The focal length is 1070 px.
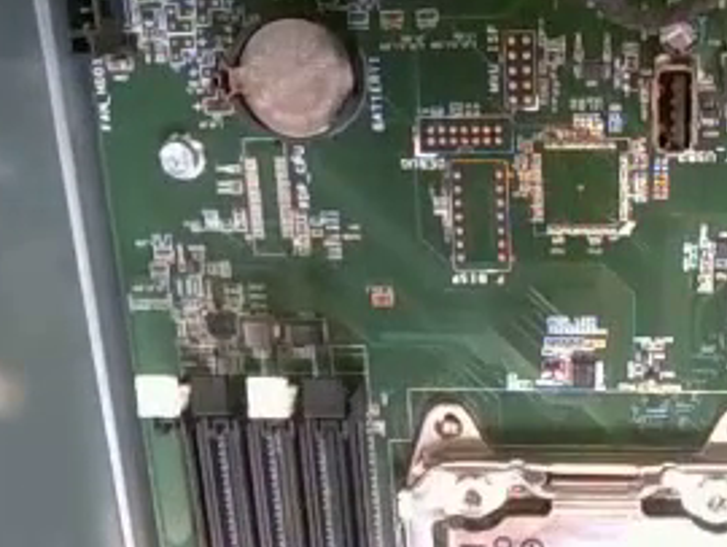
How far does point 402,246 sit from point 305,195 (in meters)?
0.020

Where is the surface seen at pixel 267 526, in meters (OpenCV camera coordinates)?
(-0.018, 0.050, 0.213)

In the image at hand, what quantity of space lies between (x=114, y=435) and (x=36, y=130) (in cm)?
5.9

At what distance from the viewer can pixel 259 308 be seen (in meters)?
0.206

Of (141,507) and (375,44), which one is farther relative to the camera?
(141,507)

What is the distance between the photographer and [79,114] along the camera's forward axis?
20.2cm

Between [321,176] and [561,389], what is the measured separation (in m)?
0.059

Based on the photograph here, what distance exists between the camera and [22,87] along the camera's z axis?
0.618ft

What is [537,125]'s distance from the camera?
0.185 m

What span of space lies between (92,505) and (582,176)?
110 mm

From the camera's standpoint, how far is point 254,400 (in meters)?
0.192

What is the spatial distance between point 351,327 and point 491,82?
5.3cm

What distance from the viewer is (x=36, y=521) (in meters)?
0.191

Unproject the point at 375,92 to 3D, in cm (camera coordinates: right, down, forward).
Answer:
(0.3, -3.1, 19.0)

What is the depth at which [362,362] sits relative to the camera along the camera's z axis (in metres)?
0.204

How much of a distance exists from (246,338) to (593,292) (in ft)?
0.216

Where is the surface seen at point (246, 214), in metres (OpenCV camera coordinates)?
(-0.021, -0.011, 0.202)

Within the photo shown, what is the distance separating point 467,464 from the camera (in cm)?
20.1

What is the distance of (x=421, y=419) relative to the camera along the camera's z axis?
20.5 centimetres
